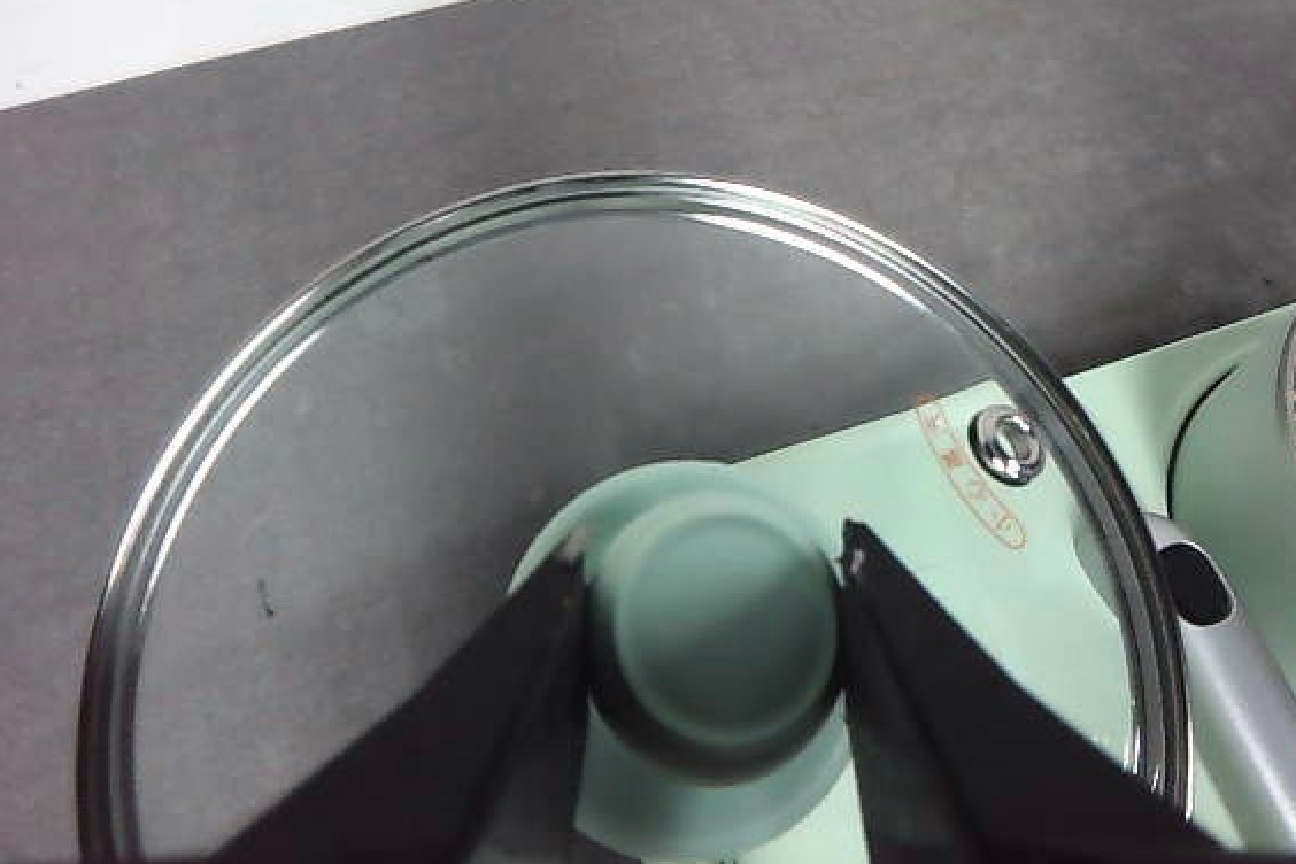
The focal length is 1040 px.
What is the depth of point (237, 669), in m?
0.368
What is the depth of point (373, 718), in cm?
32.9
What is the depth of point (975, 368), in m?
0.181
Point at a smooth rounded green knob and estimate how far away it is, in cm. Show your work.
Pixel: (713, 637)
Opposite edges: (713, 490), (713, 782)
Span in the image = 782 − 490 = 292 px
Actual span ≈ 2.8 cm
Distance = focal length × actual span ÷ span in the image = 1040 × 2.8 ÷ 292 = 10.0 cm
